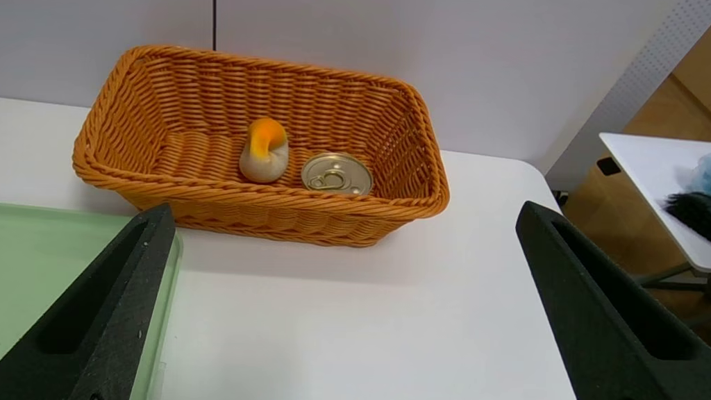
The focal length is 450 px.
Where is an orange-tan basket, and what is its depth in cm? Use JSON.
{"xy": [182, 98], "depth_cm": 46.6}
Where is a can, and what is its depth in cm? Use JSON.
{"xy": [337, 173], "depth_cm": 42.4}
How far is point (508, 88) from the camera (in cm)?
49.5
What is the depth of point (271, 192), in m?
0.34
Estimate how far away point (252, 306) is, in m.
0.37
